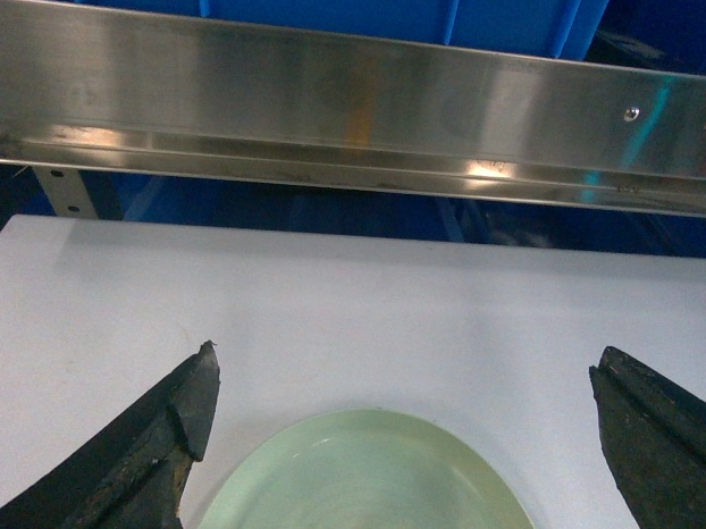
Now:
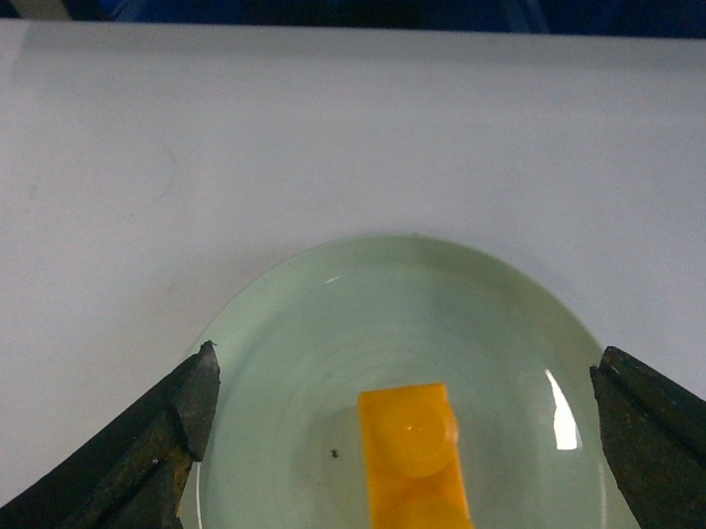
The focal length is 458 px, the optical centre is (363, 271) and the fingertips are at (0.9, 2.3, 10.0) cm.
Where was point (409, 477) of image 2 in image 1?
out of view
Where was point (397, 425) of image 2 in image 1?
out of view
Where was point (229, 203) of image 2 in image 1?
[233, 377]
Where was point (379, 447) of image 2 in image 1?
out of view
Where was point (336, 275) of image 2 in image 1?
[318, 440]
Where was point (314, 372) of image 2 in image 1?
[302, 523]
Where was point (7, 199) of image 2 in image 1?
[46, 371]
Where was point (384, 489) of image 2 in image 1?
out of view
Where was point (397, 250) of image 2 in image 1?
[366, 420]
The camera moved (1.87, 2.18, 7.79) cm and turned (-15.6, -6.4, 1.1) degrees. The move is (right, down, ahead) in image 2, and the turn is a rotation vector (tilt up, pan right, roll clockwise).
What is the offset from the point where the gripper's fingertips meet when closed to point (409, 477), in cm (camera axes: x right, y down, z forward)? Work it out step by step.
Same point in image 1: out of view, so can't triangulate
Depth by eye: about 13.4 cm
Right of the camera = (x - centre x) * depth / focal length = (409 - 363) * 13.4 / 458 = 1.3 cm
Down from the camera = (y - centre y) * depth / focal length = (477 - 271) * 13.4 / 458 = 6.0 cm
Offset = (right, down, depth) - fingertips = (1.3, 6.0, 13.4) - (0.9, 2.3, 10.0) = (0.4, 3.7, 3.4) cm
Between the fingers? no
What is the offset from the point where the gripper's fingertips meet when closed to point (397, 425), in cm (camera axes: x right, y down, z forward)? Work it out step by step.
Same point in image 1: out of view, so can't triangulate
Depth by eye: about 13.4 cm
Right of the camera = (x - centre x) * depth / focal length = (397 - 363) * 13.4 / 458 = 1.0 cm
Down from the camera = (y - centre y) * depth / focal length = (425 - 271) * 13.4 / 458 = 4.5 cm
Offset = (right, down, depth) - fingertips = (1.0, 4.5, 13.4) - (0.9, 2.3, 10.0) = (0.1, 2.2, 3.4) cm
Between the fingers? no
